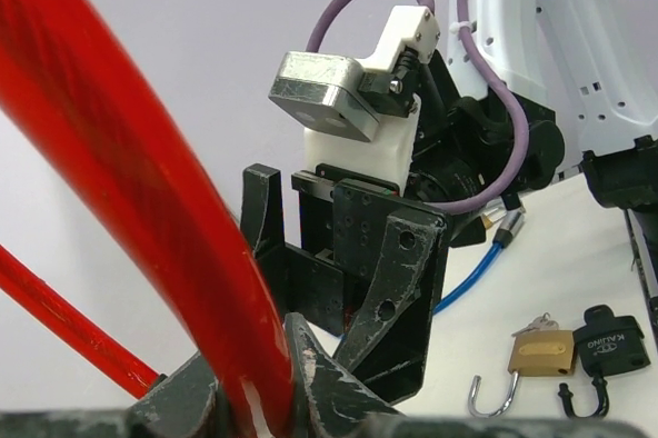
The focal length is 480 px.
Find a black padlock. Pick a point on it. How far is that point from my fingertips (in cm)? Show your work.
Where the fingertips would meet: pixel (263, 320), depth ≈ 14.9 cm
Black padlock: pixel (607, 339), depth ≈ 46.2 cm
Ahead = object depth − fingertip depth = 46.2 − 14.9 = 31.3 cm
Right of the fingertips ≈ 33.0 cm
Down from the fingertips ≈ 5.8 cm
Distance = √(ahead² + right² + down²) = √(31.3² + 33.0² + 5.8²) = 45.9 cm
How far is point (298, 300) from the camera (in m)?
0.29
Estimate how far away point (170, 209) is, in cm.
6.4
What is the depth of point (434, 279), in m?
0.21
